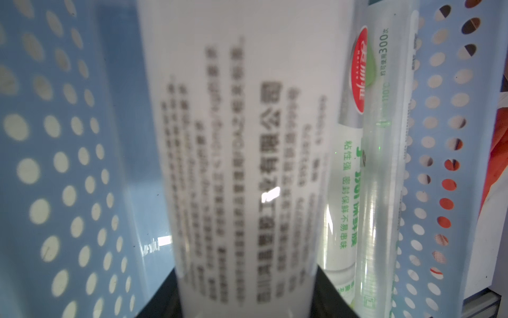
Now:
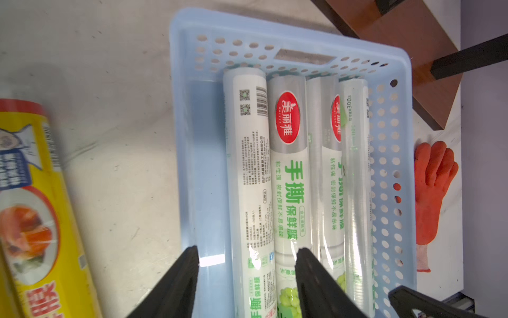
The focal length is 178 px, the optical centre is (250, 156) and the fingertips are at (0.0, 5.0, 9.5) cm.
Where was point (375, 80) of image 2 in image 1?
[435, 1]
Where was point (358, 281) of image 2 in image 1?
[370, 308]
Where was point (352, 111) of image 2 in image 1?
[387, 58]
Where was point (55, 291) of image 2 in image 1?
out of view
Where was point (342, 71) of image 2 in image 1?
out of view
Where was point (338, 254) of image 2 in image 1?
[346, 280]
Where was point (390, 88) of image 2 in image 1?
[461, 13]
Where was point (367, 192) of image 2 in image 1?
[397, 191]
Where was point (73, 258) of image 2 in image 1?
out of view
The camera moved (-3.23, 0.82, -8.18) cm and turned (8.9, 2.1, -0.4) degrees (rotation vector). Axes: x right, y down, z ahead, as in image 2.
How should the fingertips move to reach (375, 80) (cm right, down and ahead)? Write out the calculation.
Match in image 1: (435, 1)
Lens distortion: small
Without the rotation = (435, 1) rotated by (-8.9, -2.1, 0.4) degrees = (404, 49)
Disparity in y = 49 - 80 = -31 px
Pixels from centre = 49 - 156 = -107 px
Depth = (focal length * move down - pixels from centre * move ahead) / disparity = (178 * 0.82 - (-107) * (-8.18)) / (-31) = (145.96 - 875.26) / (-31) = -729.3 / (-31) = 23.5 cm
Right of the camera ≈ 16.5 cm
Down from the camera ≈ -9.4 cm
From the fingertips = (right, down, depth) - fingertips = (16.5, -9.4, 23.5) - (0.0, 5.0, 9.5) = (16.5, -14.4, 14.0) cm
Would closing now pinch that exact spot? no
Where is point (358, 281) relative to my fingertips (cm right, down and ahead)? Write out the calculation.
Match in image 1: (370, 308)
Lens distortion: small
Without the rotation = (370, 308) rotated by (-8.9, -2.1, 0.4) degrees = (378, 359)
Disparity in y = 359 - 281 = 78 px
Pixels from centre = 359 - 156 = 203 px
Depth = (focal length * move down - pixels from centre * move ahead) / disparity = (178 * 0.82 - 203 * (-8.18)) / 78 = (145.96 - (-1660.54)) / 78 = 1806.5 / 78 = 23.2 cm
Right of the camera ≈ 14.1 cm
Down from the camera ≈ 15.2 cm
From the fingertips = (right, down, depth) - fingertips = (14.1, 15.2, 23.2) - (0.0, 5.0, 9.5) = (14.1, 10.2, 13.7) cm
Would closing now pinch that exact spot? no
